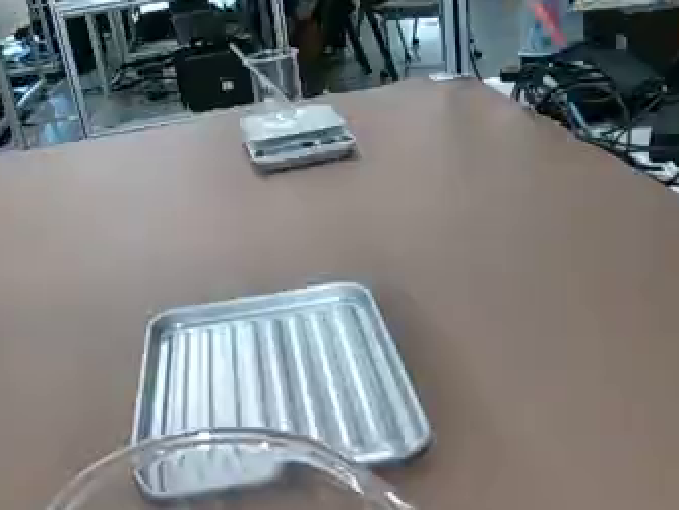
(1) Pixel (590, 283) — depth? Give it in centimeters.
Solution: 69.5 cm
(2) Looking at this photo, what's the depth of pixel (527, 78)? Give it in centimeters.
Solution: 128.6 cm
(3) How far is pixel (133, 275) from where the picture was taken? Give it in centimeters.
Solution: 81.8 cm
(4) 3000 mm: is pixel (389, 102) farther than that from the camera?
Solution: no
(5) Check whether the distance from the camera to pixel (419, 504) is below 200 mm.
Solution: no
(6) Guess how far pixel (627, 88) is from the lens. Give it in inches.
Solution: 44.7 in
